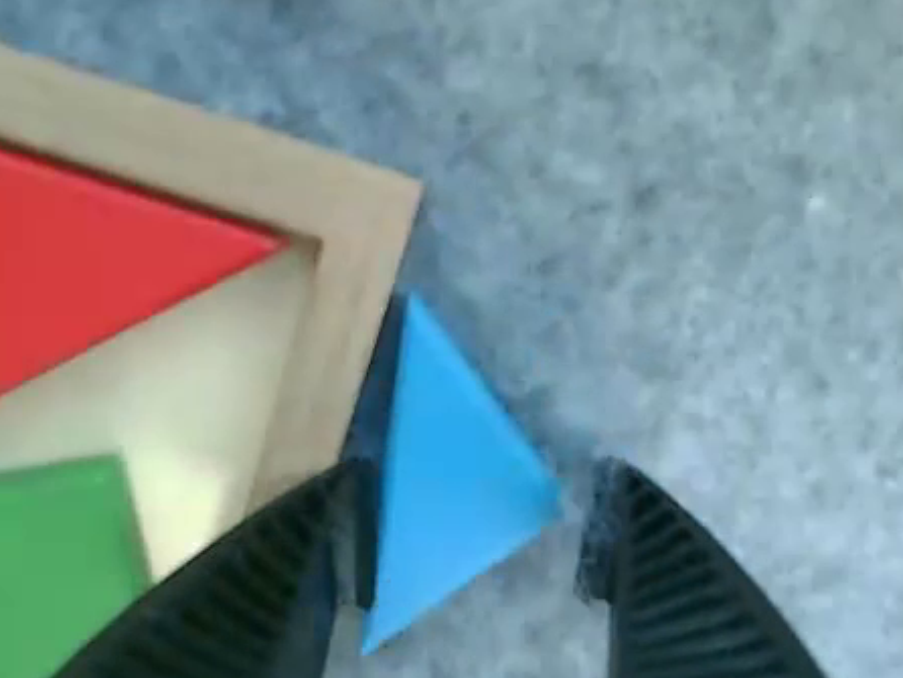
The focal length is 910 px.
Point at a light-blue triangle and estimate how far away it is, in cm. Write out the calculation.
Position in the image: (472, 492)
Edges: (384, 473), (557, 493)
Span in the image = sqrt((557 - 384)^2 + (493 - 473)^2) = 174 px
Physical span: about 2.3 cm
Distance = focal length * physical span / span in the image = 910 * 2.3 / 174 = 12.0 cm
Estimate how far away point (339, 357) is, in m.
0.118
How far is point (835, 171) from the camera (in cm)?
12.4
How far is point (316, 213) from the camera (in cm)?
11.5
